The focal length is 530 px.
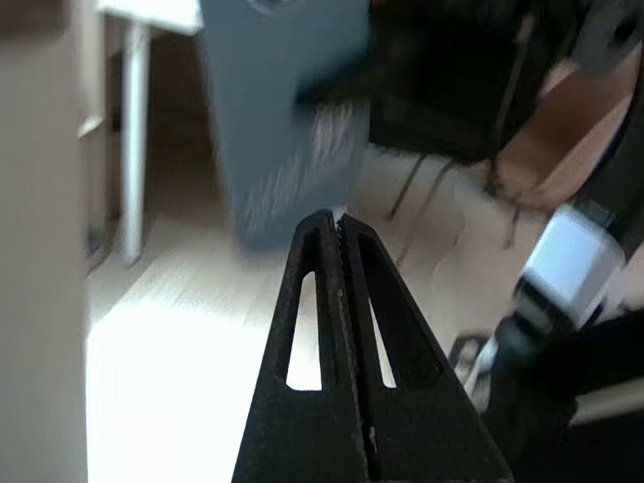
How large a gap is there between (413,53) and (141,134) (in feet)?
3.883

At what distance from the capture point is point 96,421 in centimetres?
107.9

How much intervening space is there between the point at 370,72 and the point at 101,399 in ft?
3.676

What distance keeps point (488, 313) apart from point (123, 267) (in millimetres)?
1142

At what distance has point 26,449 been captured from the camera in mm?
549

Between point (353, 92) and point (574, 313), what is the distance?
417 millimetres

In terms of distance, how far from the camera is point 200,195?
1.881m

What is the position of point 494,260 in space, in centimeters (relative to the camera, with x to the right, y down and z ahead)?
(62.9, 7.3, 199.0)

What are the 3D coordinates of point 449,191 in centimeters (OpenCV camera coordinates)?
(53.8, -21.0, 231.1)

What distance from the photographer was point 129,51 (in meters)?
1.191

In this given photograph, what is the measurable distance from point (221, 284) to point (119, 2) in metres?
0.779

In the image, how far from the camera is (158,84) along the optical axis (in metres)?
2.362

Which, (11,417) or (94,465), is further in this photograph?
(94,465)

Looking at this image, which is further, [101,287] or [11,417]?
[101,287]

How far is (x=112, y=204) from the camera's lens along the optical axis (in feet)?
5.145

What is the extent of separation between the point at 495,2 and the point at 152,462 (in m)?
1.065

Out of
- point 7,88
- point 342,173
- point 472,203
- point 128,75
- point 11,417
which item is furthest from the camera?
point 472,203

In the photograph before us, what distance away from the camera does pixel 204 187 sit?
6.361ft

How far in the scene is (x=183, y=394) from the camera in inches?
46.98

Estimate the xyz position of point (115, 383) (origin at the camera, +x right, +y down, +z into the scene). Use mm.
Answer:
(-472, 324, 1165)

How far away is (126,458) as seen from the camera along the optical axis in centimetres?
103.2

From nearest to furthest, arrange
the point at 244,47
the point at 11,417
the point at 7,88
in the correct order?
the point at 244,47
the point at 7,88
the point at 11,417
